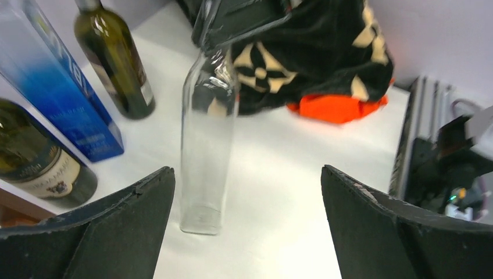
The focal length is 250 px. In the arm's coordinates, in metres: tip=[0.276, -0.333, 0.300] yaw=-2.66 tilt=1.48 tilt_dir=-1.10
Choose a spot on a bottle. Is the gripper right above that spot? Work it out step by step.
Bottle: pixel (103, 35)
Going straight down, the gripper lands at: (242, 256)
Error right in the picture ≈ -0.200 m
Error up in the picture ≈ 0.255 m
Picture right, in the arm's axes = (cos(yaw), sin(yaw)) = (cos(-2.66), sin(-2.66)) = (-0.886, -0.463)
Picture up, in the arm's axes = (-sin(yaw), cos(yaw)) = (0.463, -0.886)
Move = error right × picture right + error up × picture up = -0.200 × (-0.886, -0.463) + 0.255 × (0.463, -0.886) = (0.295, -0.133) m
Target = tip + move = (0.276, -0.333) + (0.295, -0.133) = (0.571, -0.466) m
Distance to move = √(0.295² + (-0.133)²) = 0.324 m
Lined up (within 0.02 m)? 0.324 ≥ 0.02, so no
